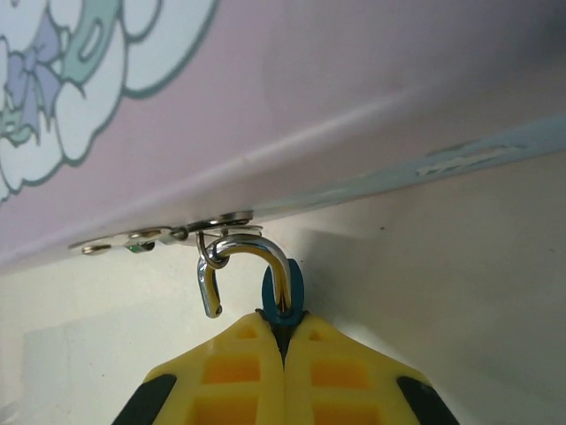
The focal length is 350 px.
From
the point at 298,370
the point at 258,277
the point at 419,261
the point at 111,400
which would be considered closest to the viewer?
the point at 298,370

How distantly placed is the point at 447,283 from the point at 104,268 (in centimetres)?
17.5

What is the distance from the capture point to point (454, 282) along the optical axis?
86 mm

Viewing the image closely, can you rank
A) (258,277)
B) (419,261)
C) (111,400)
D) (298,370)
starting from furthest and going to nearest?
(111,400)
(258,277)
(419,261)
(298,370)

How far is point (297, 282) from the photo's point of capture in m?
0.101

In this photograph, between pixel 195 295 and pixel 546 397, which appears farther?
pixel 195 295

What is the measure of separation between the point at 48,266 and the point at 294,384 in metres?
0.242

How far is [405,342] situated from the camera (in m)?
0.094

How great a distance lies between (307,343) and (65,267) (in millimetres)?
207

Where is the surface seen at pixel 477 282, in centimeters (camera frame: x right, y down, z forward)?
(4.7, 1.7, 8.3)

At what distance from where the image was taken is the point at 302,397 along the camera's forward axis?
0.058 meters

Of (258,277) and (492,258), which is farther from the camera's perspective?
(258,277)

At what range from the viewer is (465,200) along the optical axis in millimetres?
84

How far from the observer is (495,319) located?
3.18 inches

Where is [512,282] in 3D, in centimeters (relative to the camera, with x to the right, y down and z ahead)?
(5.3, 1.6, 7.9)

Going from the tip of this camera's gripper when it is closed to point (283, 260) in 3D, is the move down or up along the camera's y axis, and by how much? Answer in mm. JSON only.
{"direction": "up", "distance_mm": 21}

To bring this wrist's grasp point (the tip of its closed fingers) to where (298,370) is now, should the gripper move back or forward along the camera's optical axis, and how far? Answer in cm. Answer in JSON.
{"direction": "back", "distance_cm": 2.9}

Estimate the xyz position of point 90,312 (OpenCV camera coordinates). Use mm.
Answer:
(-113, 59, 204)

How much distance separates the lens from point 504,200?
0.260 ft

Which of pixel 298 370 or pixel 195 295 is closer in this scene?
pixel 298 370

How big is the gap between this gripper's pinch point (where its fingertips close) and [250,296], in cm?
3.5

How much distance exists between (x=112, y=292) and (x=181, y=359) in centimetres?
13.8

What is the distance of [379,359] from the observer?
6.9 cm

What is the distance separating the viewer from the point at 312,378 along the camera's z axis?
0.225 feet

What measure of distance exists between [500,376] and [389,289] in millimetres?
32

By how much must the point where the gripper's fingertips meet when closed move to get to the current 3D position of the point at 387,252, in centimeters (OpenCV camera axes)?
(2.8, -2.3, 0.2)
